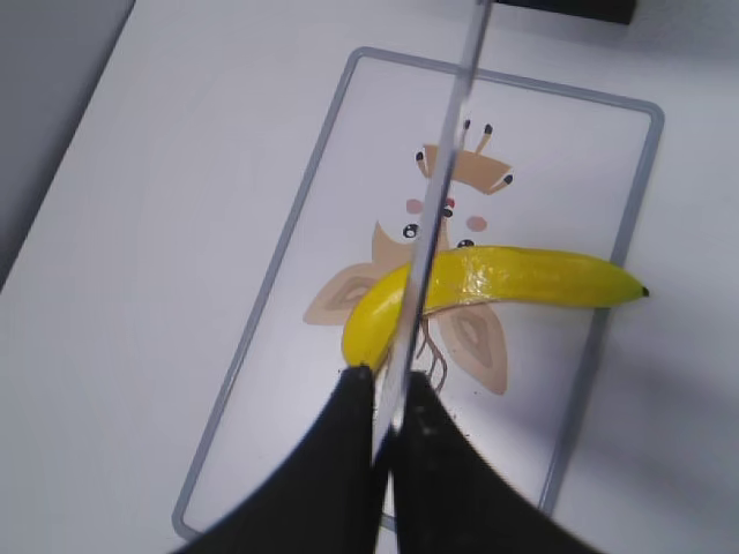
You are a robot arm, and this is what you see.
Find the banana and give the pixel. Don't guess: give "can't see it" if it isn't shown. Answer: column 520, row 278
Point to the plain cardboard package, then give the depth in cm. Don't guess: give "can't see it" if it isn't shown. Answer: can't see it
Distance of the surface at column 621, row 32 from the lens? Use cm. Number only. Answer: 37.0
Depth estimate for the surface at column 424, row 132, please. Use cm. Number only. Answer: 38.8
